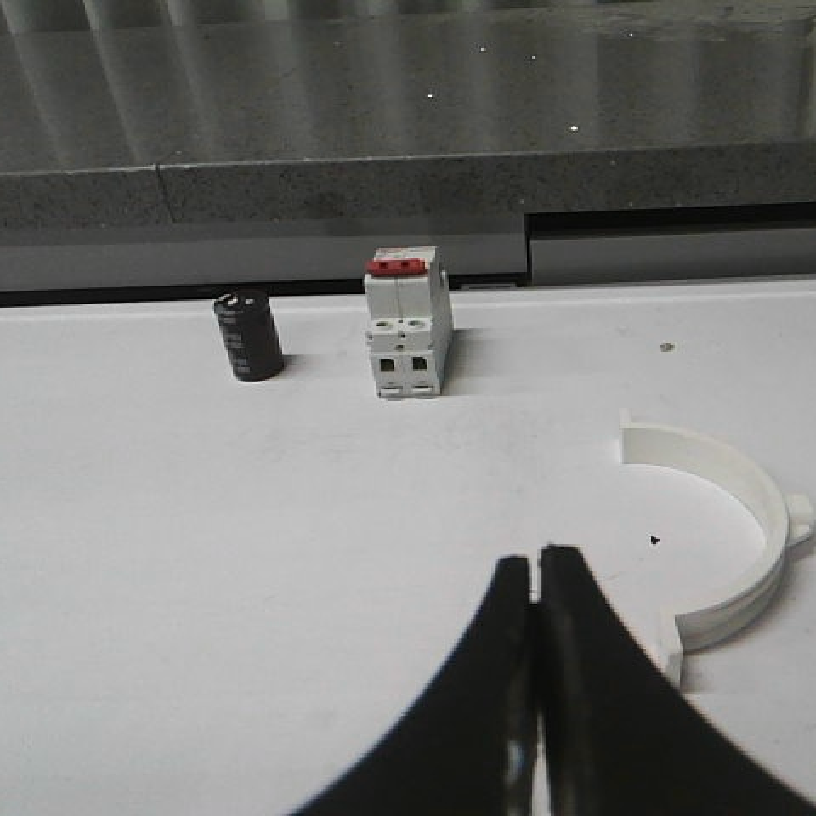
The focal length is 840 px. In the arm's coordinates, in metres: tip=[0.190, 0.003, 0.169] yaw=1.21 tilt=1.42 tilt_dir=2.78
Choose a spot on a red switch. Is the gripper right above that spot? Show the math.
Red switch: pixel (405, 325)
Going straight down, the gripper lands: below the image
Gap right in the image ≈ -0.076 m
Gap up in the image ≈ 0.322 m
Image right, in the arm's axes = (cos(yaw), sin(yaw)) = (cos(1.21), sin(1.21)) = (0.353, 0.936)
Image up, in the arm's axes = (-sin(yaw), cos(yaw)) = (-0.936, 0.353)
Move = gap right × image right + gap up × image up = -0.076 × (0.353, 0.936) + 0.322 × (-0.936, 0.353) = (-0.328, 0.043) m
New position = tip + move = (0.190, 0.003) + (-0.328, 0.043) = (-0.138, 0.046) m
Length of the move = √((-0.328)² + 0.043²) = 0.331 m
Lined up (within 0.02 m)? 0.331 ≥ 0.02, so no
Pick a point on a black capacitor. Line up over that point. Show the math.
Black capacitor: pixel (250, 334)
Going straight down, the gripper lands: below the image
Gap right in the image ≈ -0.167 m
Gap up in the image ≈ 0.343 m
Image right, in the arm's axes = (cos(yaw), sin(yaw)) = (cos(1.21), sin(1.21)) = (0.353, 0.936)
Image up, in the arm's axes = (-sin(yaw), cos(yaw)) = (-0.936, 0.353)
Move = gap right × image right + gap up × image up = -0.167 × (0.353, 0.936) + 0.343 × (-0.936, 0.353) = (-0.380, -0.035) m
New position = tip + move = (0.190, 0.003) + (-0.380, -0.035) = (-0.190, -0.032) m
Length of the move = √((-0.380)² + (-0.035)²) = 0.382 m
Lined up before the move (within 0.02 m)? 0.382 ≥ 0.02, so no
